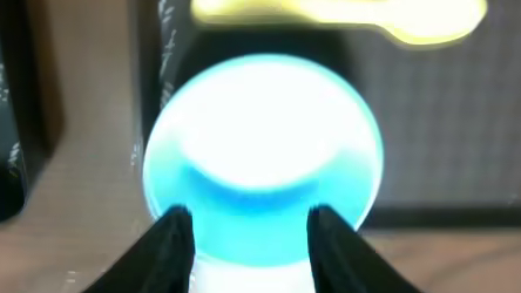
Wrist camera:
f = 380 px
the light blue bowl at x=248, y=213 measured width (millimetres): 117
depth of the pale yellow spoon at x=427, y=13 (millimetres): 211
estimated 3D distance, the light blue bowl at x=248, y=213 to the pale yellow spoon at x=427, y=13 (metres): 0.156
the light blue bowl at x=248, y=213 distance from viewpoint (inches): 9.1
